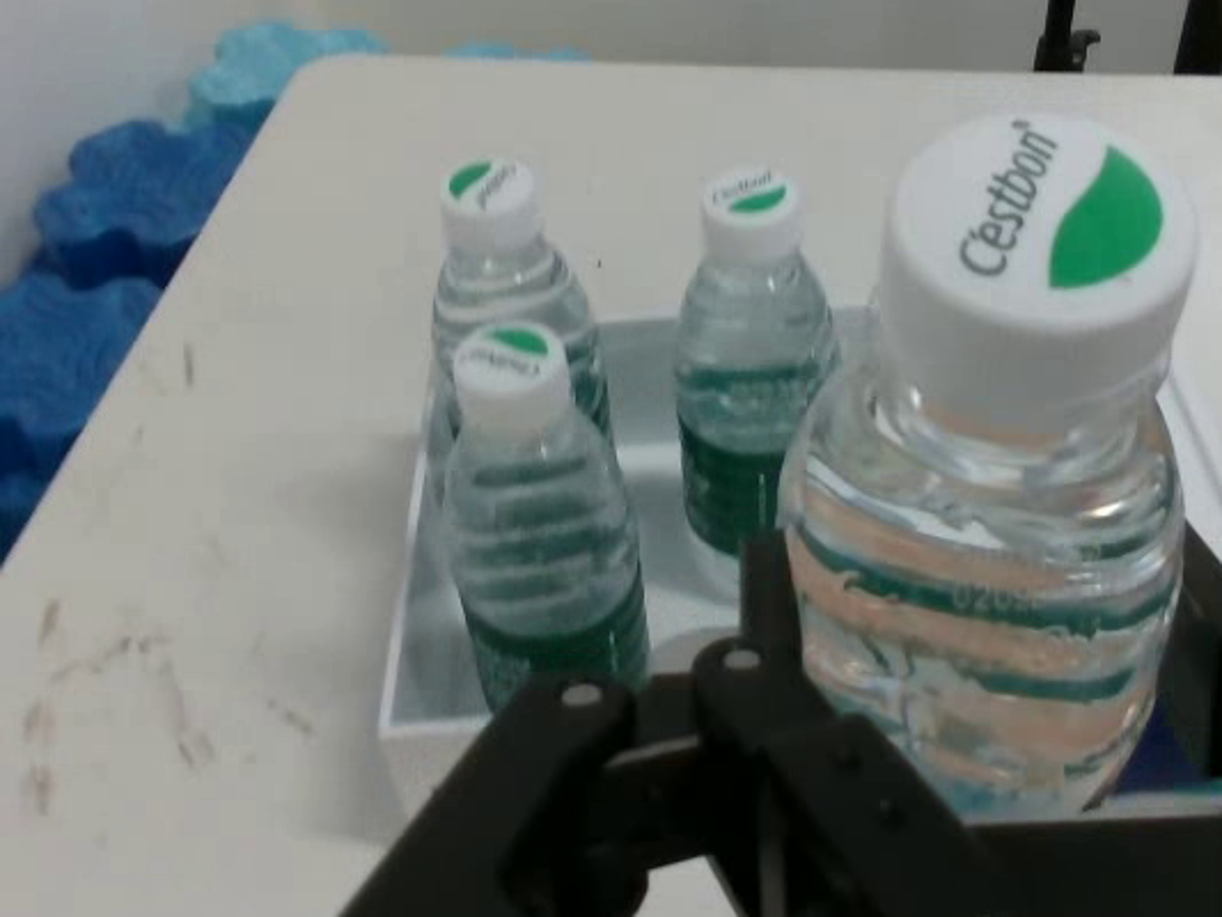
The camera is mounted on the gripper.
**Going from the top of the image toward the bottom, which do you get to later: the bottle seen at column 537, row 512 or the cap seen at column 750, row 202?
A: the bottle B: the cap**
A

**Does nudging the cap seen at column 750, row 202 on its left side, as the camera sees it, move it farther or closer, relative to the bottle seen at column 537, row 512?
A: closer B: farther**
B

